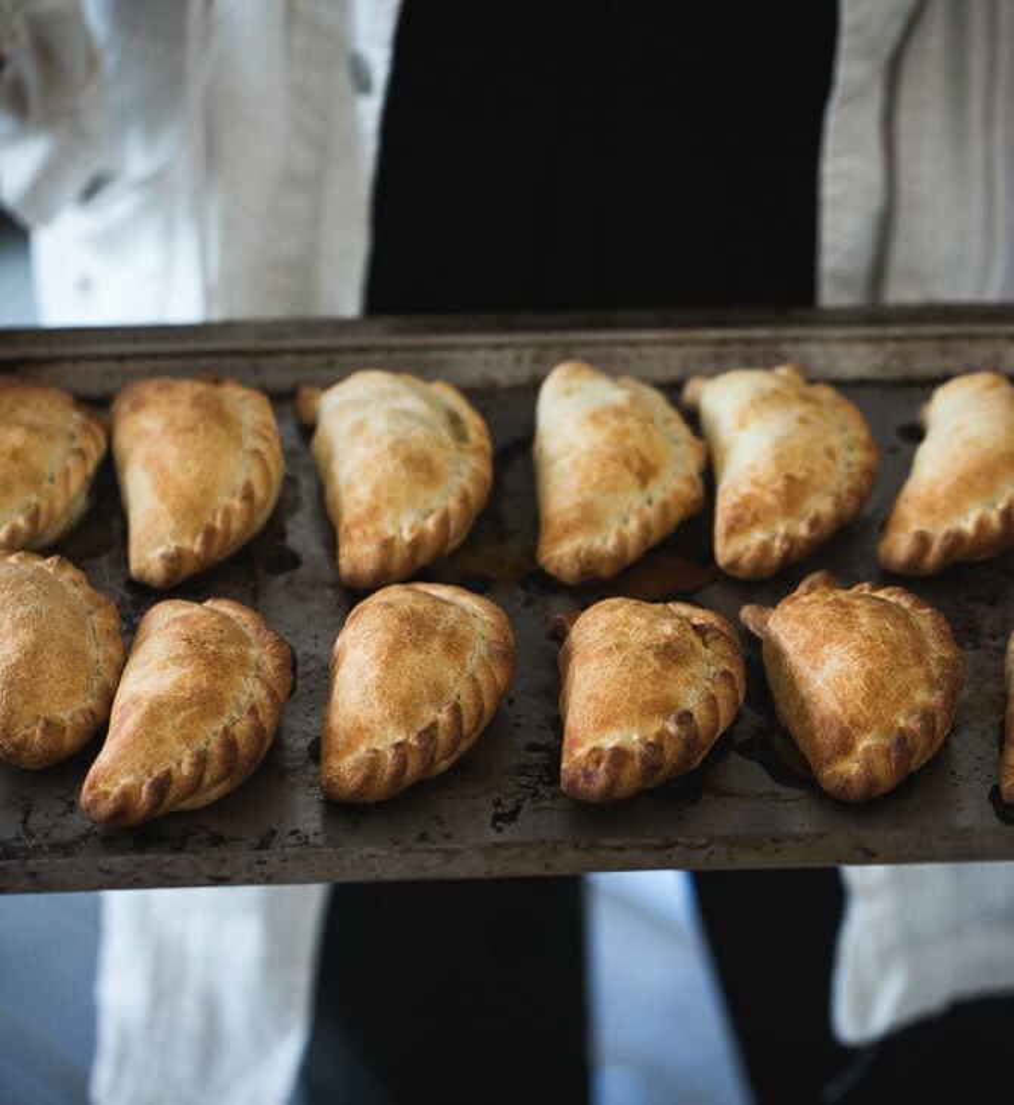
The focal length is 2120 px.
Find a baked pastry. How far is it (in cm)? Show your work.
Location: (858, 681)
Edges: (804, 582), (910, 772)
Size in the image = √((910 − 804)² + (772 − 582)²) = 218 px
Physical size ≈ 11.0 cm
Distance from the camera = focal length × physical size ÷ size in the image = 2120 × 11.0 ÷ 218 = 107.0 cm
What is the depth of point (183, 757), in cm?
101.4
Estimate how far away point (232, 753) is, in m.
1.025
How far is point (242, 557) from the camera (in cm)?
121.6
